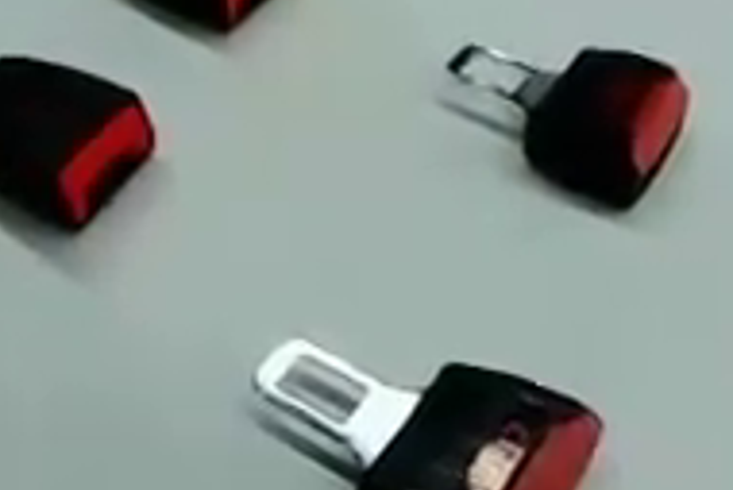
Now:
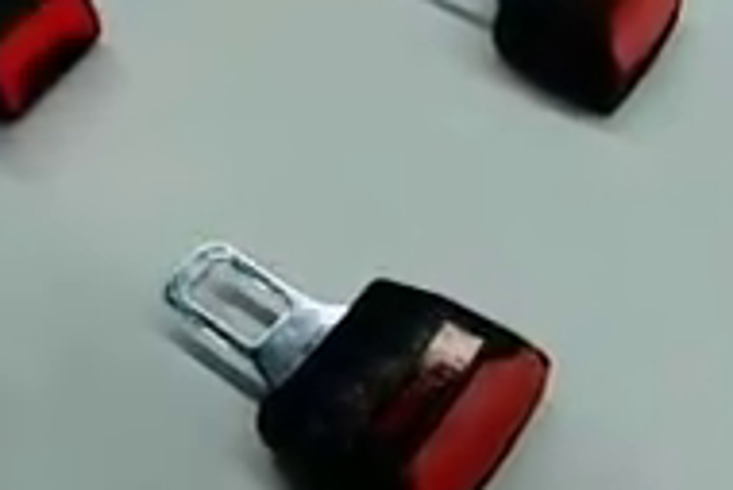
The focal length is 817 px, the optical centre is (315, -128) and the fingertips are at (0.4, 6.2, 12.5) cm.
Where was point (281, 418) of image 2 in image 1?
out of view
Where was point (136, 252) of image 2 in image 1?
[216, 350]
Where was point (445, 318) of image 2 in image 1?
[516, 392]
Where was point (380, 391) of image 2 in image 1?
[464, 460]
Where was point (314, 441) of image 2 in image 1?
out of view
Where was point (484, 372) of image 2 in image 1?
[552, 436]
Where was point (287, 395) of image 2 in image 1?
[379, 471]
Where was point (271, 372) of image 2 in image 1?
[362, 452]
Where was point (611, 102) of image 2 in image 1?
[630, 199]
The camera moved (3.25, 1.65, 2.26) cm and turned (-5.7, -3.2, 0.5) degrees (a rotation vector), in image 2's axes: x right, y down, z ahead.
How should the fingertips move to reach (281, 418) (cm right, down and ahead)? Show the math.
Match in image 1: out of view, so can't triangulate
Estimated depth ≈ 13.9 cm
Right of the camera ≈ -0.7 cm
Down from the camera ≈ 11.1 cm
Offset = (right, down, depth) - fingertips = (-0.7, 11.1, 13.9) - (0.4, 6.2, 12.5) = (-1.1, 4.9, 1.4) cm
Is that point where the fingertips would close? no
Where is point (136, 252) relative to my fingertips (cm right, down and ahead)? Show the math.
Match in image 1: (216, 350)
Lens distortion: large, but it mostly cancels out here
With the camera's turn undone = (216, 350) rotated by (5.7, 3.2, -0.5) degrees = (269, 245)
Parallax in x = 269 - 136 = 133 px
Pixels from centre = 269 - 315 = -46 px
Depth = (focal length * move right - pixels from centre * move ahead) / parallax = (817 * 3.25 - (-46) * 2.26) / 133 = (2655.25 - (-103.96)) / 133 = 2759.21 / 133 = 20.7 cm
Right of the camera ≈ -5.0 cm
Down from the camera ≈ 10.6 cm
Offset = (right, down, depth) - fingertips = (-5.0, 10.6, 20.7) - (0.4, 6.2, 12.5) = (-5.4, 4.4, 8.2) cm
Is that point where the fingertips would close? no
